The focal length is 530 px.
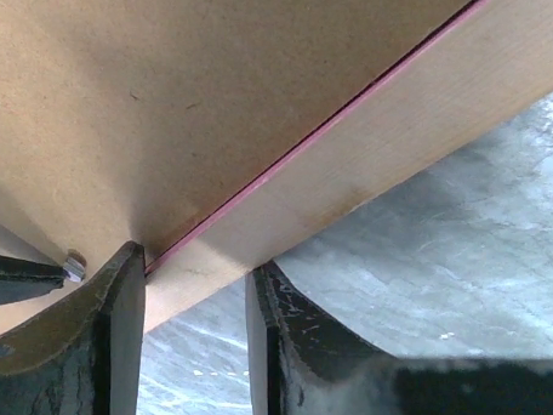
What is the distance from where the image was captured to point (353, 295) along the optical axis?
0.486 feet

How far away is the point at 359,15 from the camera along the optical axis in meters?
0.086

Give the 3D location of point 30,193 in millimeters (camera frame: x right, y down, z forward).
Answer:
(-78, -4, 158)

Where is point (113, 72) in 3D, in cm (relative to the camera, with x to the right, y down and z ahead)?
(-3.6, -3.0, 11.1)

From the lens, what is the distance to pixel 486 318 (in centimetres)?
13.4

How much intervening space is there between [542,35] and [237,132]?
0.185ft

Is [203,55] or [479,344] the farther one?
[479,344]

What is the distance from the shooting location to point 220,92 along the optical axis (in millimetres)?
104

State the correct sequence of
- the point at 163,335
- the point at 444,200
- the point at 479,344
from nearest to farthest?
the point at 163,335 < the point at 444,200 < the point at 479,344

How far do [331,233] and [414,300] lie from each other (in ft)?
0.092

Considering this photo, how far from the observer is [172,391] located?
0.092m

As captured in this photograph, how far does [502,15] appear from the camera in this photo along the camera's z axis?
79 millimetres

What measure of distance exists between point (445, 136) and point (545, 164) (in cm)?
2.1

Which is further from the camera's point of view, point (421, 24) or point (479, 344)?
point (479, 344)

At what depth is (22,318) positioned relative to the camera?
23.7 centimetres

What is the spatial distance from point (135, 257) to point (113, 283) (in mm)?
22

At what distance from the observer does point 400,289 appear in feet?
0.457

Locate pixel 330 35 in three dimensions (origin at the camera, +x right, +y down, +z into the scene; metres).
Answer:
(0.009, -0.029, 0.089)

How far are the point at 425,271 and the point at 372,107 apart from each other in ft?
0.177

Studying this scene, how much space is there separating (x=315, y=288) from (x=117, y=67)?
0.082m

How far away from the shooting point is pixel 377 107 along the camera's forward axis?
3.64 inches

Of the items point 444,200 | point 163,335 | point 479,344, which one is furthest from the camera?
point 479,344
